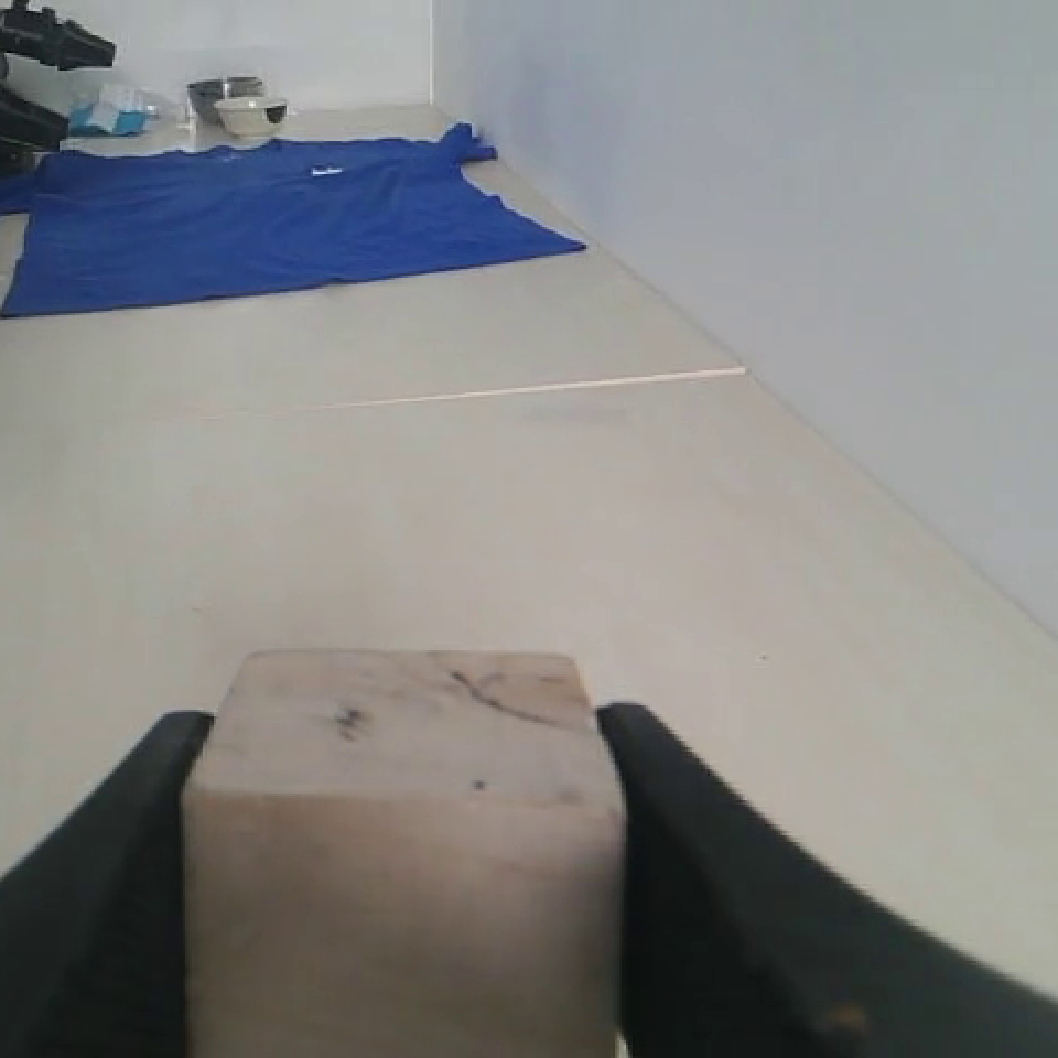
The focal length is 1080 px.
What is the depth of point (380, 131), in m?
1.813
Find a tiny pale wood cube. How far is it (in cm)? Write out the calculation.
Pixel: (406, 816)
Opposite edges: (186, 855), (622, 855)
Apparent span = 622 - 186 = 436 px
Actual span ~ 3.9 cm
Depth = focal length * actual span / apparent span = 1080 * 3.9 / 436 = 9.7 cm
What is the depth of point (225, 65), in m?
1.973
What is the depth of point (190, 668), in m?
0.551
